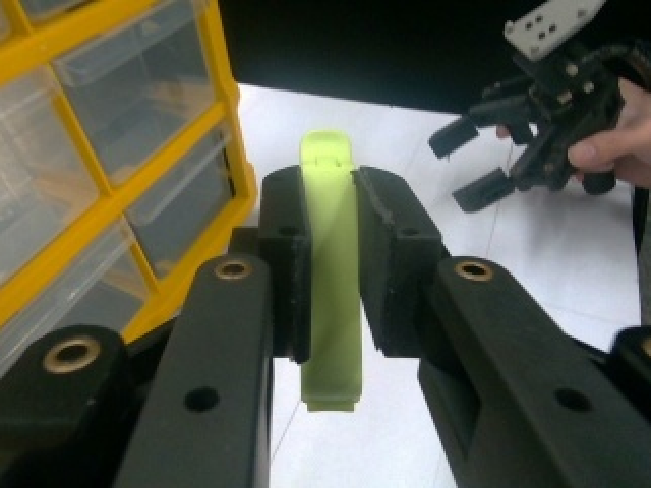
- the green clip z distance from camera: 107 mm.
